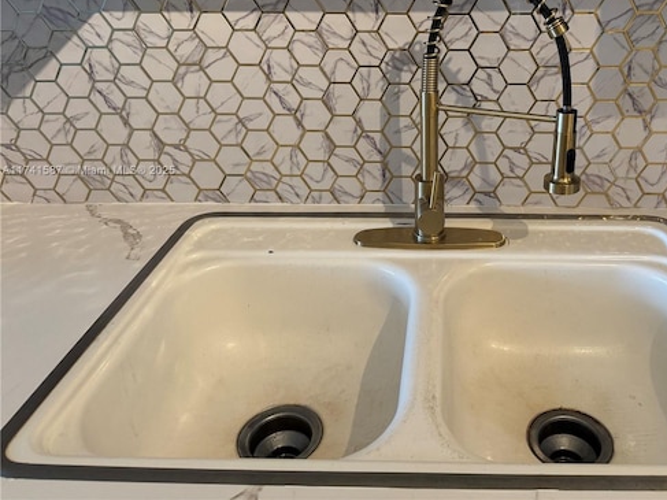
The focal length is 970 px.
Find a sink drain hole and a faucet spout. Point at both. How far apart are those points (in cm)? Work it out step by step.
Sink drain hole: pixel (569, 437), depth ≈ 132.9 cm
Faucet spout: pixel (429, 133), depth ≈ 137.0 cm
Difference in the image plane ≈ 45.9 cm
Depth difference = 137.0 - 132.9 = 4.1 cm
Straight-line distance = sqrt(difference in the image plane^2 + depth difference^2) = sqrt(45.9^2 + 4.1^2) = 46.1 cm
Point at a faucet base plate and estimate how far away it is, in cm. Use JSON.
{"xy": [445, 243], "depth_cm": 142.6}
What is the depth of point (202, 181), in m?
1.543
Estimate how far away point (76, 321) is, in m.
1.271
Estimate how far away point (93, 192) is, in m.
1.559
